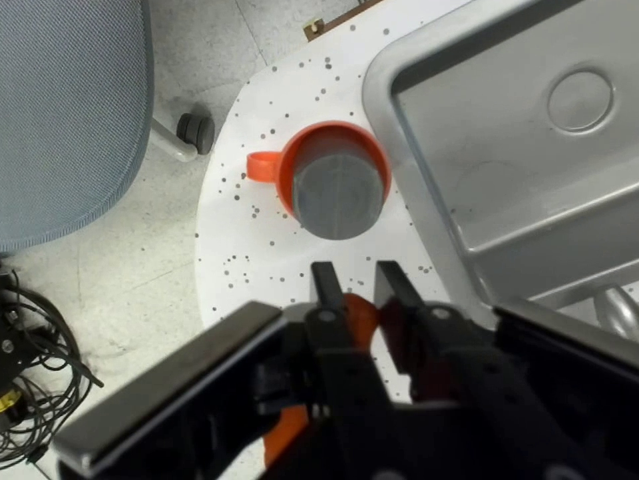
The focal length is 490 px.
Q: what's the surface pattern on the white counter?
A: It's white with scattered dark grey dots.
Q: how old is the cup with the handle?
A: Can't tell the cup's age from a photo.
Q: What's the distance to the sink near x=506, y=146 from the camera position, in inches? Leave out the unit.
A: 13.3
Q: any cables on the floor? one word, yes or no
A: Yes
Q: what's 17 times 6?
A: 102
